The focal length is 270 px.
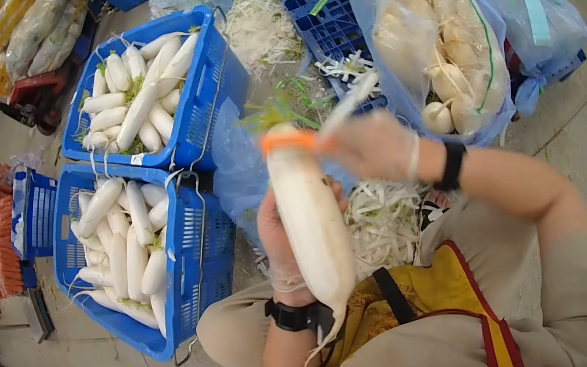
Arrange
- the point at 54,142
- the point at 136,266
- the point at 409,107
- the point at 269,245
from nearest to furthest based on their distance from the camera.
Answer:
the point at 269,245 < the point at 409,107 < the point at 136,266 < the point at 54,142

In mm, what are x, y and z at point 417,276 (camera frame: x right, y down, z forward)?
(239, 186, 460)

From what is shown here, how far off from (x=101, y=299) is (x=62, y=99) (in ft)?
6.60

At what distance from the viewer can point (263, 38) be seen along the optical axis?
92.8 cm

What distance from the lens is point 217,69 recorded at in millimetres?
677

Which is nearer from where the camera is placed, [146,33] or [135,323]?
[135,323]

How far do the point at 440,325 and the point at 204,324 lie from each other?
326 millimetres

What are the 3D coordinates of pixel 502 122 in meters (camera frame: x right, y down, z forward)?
(0.443, -0.117, 0.426)

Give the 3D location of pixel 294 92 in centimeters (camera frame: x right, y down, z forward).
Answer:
(0.3, -31.0, 87.6)

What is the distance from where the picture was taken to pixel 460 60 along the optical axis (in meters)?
0.41

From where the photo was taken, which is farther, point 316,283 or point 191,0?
point 191,0

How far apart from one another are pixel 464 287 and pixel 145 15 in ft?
7.16

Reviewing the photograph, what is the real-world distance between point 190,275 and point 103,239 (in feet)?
1.10

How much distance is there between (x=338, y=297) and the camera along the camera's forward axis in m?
0.26

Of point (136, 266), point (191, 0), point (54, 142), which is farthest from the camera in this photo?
point (54, 142)

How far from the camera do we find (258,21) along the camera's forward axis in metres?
0.95

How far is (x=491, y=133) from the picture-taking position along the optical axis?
17.39 inches

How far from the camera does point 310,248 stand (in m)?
0.26

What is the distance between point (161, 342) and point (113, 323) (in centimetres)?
18.1

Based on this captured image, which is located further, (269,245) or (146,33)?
(146,33)

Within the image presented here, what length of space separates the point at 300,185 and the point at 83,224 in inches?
28.98

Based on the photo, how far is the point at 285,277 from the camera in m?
0.30

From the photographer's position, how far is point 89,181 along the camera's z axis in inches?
31.96
